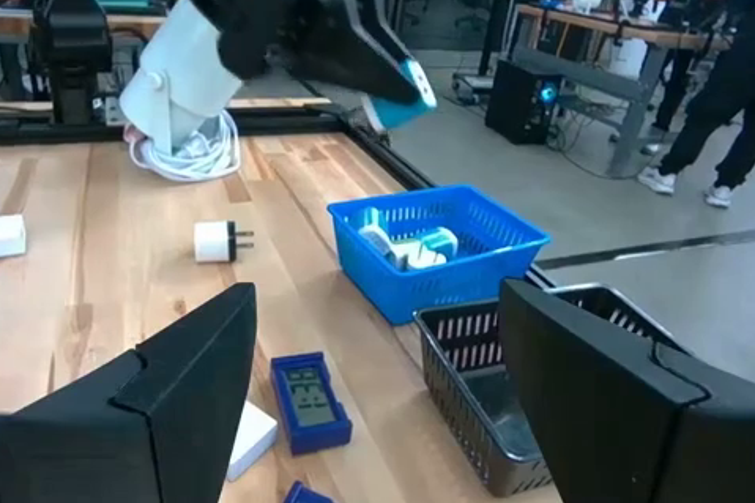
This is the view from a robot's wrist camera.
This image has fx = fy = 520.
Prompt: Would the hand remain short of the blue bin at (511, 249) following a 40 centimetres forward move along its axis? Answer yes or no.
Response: No

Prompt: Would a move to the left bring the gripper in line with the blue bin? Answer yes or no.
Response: No

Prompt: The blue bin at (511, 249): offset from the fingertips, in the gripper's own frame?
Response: Right by 11.9 centimetres, down by 9.9 centimetres, forward by 26.4 centimetres

